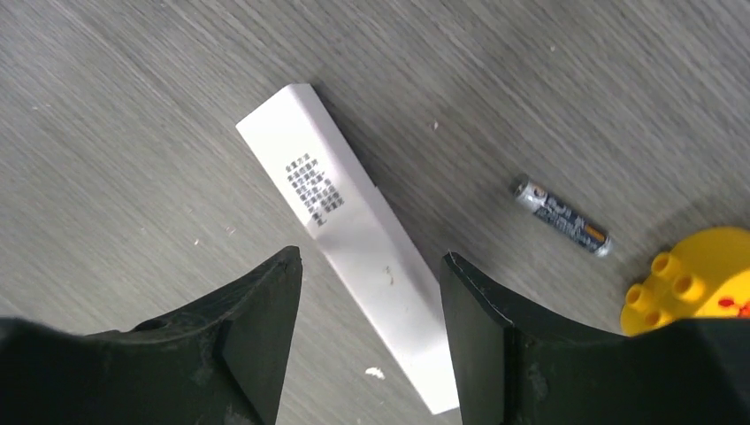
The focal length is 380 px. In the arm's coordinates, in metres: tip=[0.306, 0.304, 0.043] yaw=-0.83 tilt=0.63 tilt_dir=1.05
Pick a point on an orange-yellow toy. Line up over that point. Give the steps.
Orange-yellow toy: at (696, 285)
Where the gripper would land: (371, 254)
Offset right in the image ≈ 0.114 m
Offset up in the image ≈ 0.000 m
Image right, in the arm's axes = (cos(yaw), sin(yaw)) = (cos(-0.83), sin(-0.83)) = (0.675, -0.738)
Image up, in the arm's axes = (-sin(yaw), cos(yaw)) = (0.738, 0.675)
Move = offset right × image right + offset up × image up = 0.114 × (0.675, -0.738) + 0.000 × (0.738, 0.675) = (0.077, -0.084) m
Goal = tip + move = (0.306, 0.304) + (0.077, -0.084) = (0.383, 0.220) m
Distance to move = √(0.077² + (-0.084)²) = 0.114 m
Lined up already (within 0.02 m)? 0.114 ≥ 0.02, so no
